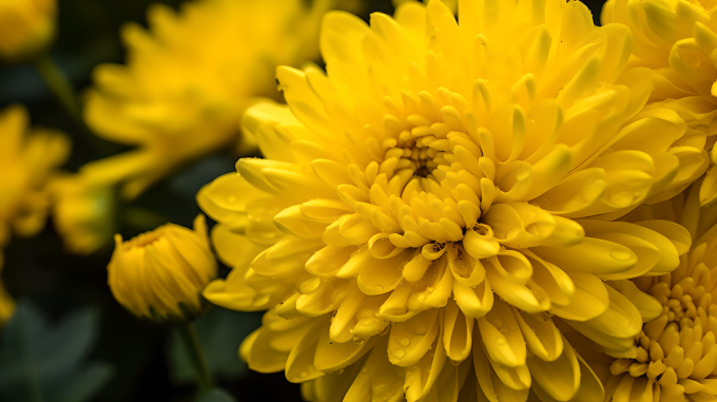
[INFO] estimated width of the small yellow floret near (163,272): 0.018 metres
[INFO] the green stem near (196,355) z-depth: 0.168 metres
